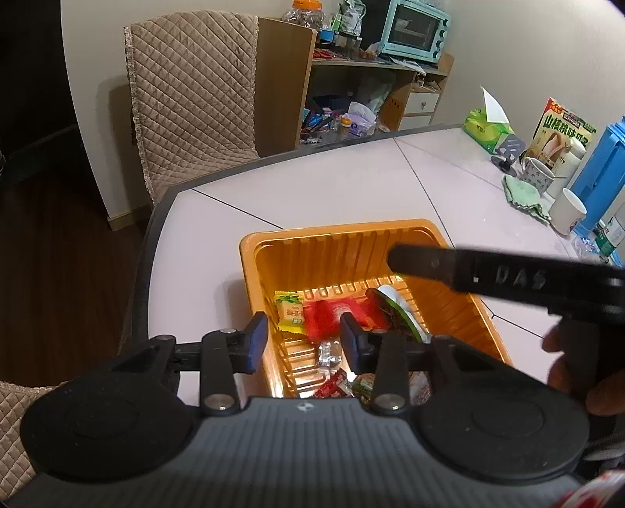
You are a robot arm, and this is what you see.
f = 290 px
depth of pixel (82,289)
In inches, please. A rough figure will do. 39 in.
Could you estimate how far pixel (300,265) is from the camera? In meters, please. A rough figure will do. 0.28 m.
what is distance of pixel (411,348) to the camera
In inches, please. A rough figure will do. 4 in.
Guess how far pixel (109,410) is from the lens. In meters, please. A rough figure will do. 0.05 m.
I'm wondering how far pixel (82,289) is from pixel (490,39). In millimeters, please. 2163 mm.
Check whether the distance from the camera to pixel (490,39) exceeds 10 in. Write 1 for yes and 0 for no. 1
